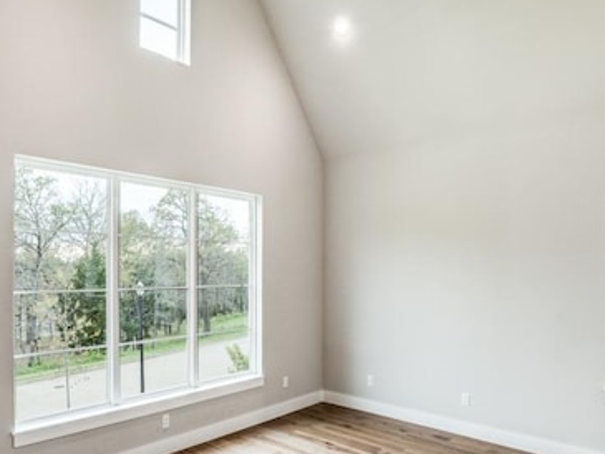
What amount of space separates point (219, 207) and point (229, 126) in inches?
29.9

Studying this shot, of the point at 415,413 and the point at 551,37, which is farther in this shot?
the point at 415,413

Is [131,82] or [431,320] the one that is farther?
[431,320]

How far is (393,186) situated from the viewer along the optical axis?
16.7 feet

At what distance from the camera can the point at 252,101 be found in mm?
4824

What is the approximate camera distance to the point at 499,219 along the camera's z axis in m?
4.37

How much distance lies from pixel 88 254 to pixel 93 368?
0.87 m

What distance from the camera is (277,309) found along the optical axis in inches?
194

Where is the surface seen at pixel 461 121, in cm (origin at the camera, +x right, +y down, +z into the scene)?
(144, -93, 459)

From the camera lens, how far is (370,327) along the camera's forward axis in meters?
5.10

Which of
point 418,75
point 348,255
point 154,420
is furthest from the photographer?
point 348,255

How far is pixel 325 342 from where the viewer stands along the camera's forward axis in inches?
215

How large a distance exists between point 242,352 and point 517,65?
3.47 metres

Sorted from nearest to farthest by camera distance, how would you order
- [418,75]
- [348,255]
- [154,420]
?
[154,420], [418,75], [348,255]

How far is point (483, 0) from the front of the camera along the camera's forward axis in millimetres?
3845

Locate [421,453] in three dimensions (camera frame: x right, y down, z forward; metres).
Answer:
(1.01, 1.95, 3.89)

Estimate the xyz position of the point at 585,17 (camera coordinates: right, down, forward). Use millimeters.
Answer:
(1947, -1417, 3619)

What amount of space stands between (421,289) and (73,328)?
323 cm

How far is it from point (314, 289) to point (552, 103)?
9.41ft

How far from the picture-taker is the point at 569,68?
390 cm

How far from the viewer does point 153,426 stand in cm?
364

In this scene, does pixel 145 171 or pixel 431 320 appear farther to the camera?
pixel 431 320

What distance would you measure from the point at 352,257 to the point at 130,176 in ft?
8.56
